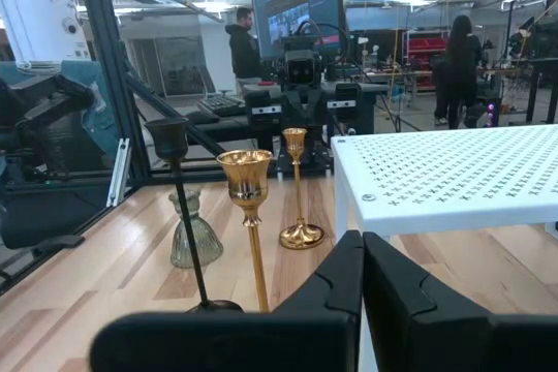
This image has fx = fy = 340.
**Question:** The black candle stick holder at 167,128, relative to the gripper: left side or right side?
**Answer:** left

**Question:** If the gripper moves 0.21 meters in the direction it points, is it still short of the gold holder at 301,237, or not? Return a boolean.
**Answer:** True

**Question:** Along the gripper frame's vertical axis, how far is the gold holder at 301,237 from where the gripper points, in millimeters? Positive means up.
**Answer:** -179

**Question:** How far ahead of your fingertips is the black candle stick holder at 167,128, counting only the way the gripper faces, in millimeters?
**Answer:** 160

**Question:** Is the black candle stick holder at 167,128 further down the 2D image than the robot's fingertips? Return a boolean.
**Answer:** False

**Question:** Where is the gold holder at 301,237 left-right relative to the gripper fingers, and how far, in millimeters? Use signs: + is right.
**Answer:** -54

